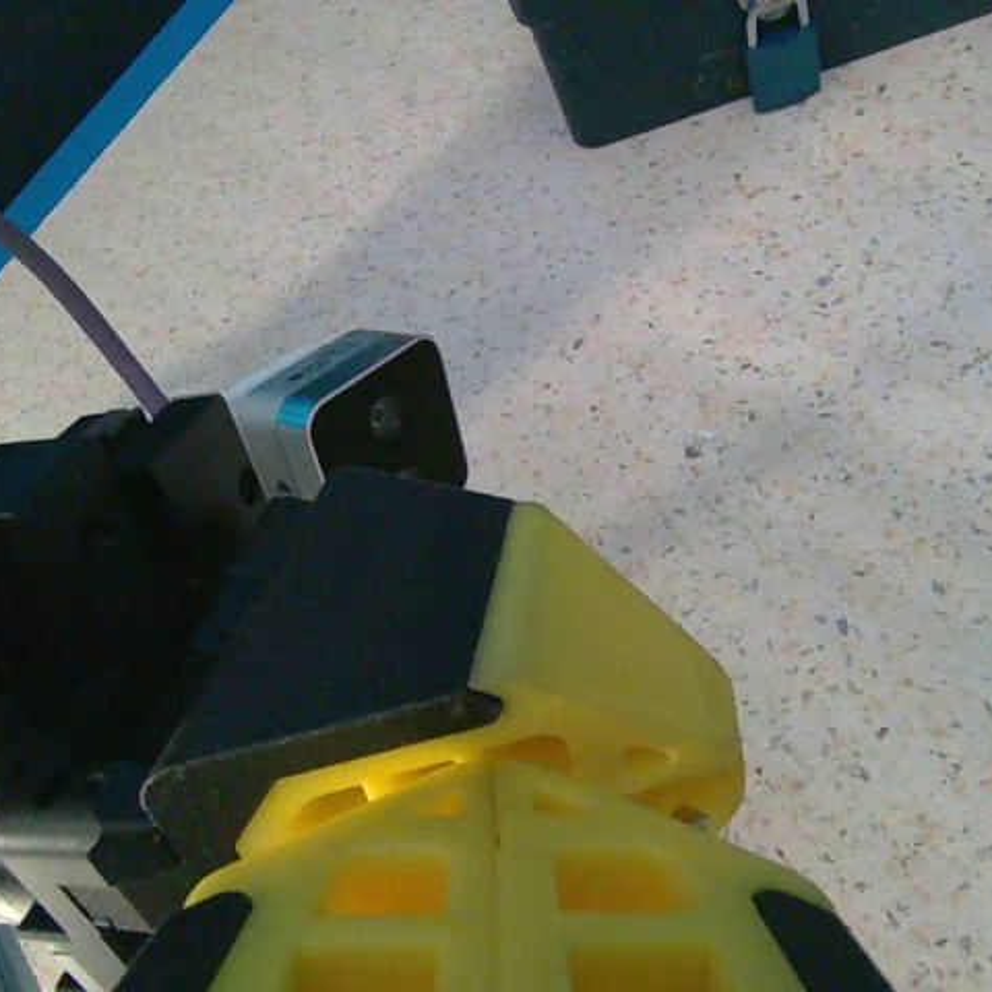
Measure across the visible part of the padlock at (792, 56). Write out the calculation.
Physical span ≈ 2.6 cm
Opposite edges: (747, 56), (819, 56)
Span in pixels = 819 - 747 = 72 px
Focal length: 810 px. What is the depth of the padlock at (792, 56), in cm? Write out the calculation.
Depth = focal length · physical span / span in pixels = 810 · 2.6 / 72 = 29.2 cm
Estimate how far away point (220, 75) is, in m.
0.495
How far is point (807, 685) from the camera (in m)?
0.220
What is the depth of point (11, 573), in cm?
9.6
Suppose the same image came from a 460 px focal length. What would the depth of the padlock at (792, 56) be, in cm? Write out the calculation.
Depth = focal length · physical span / span in pixels = 460 · 2.6 / 72 = 16.6 cm
